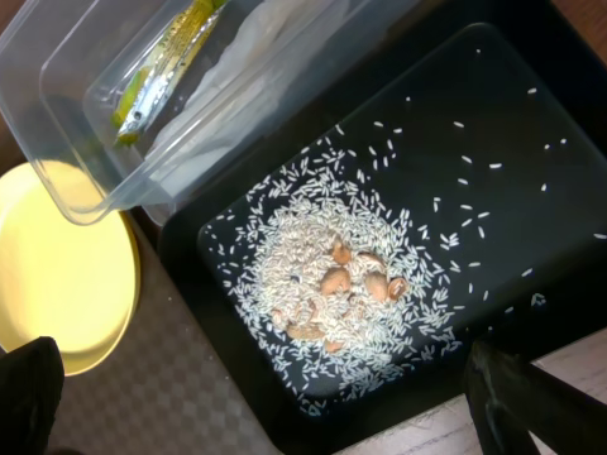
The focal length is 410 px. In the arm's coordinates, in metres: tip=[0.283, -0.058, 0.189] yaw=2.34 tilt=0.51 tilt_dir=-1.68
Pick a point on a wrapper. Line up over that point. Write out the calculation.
Wrapper: pixel (161, 70)
Where the gripper would land: (356, 266)
Error right in the image ≈ -0.130 m
Error up in the image ≈ 0.134 m
Image right, in the arm's axes = (cos(yaw), sin(yaw)) = (cos(2.34), sin(2.34)) = (-0.696, 0.718)
Image up, in the arm's axes = (-sin(yaw), cos(yaw)) = (-0.718, -0.696)
Move = error right × image right + error up × image up = -0.130 × (-0.696, 0.718) + 0.134 × (-0.718, -0.696) = (-0.006, -0.187) m
Target = tip + move = (0.283, -0.058) + (-0.006, -0.187) = (0.277, -0.245) m
Length of the move = √((-0.006)² + (-0.187)²) = 0.187 m
Lined up already (within 0.02 m)? 0.187 ≥ 0.02, so no
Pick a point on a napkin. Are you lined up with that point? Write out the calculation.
Napkin: pixel (237, 89)
Where the gripper would land: (356, 266)
Error right in the image ≈ -0.057 m
Error up in the image ≈ 0.104 m
Image right, in the arm's axes = (cos(yaw), sin(yaw)) = (cos(2.34), sin(2.34)) = (-0.696, 0.718)
Image up, in the arm's axes = (-sin(yaw), cos(yaw)) = (-0.718, -0.696)
Move = error right × image right + error up × image up = -0.057 × (-0.696, 0.718) + 0.104 × (-0.718, -0.696) = (-0.035, -0.113) m
Target = tip + move = (0.283, -0.058) + (-0.035, -0.113) = (0.248, -0.171) m
Length of the move = √((-0.035)² + (-0.113)²) = 0.118 m
Lined up (within 0.02 m)? 0.118 ≥ 0.02, so no
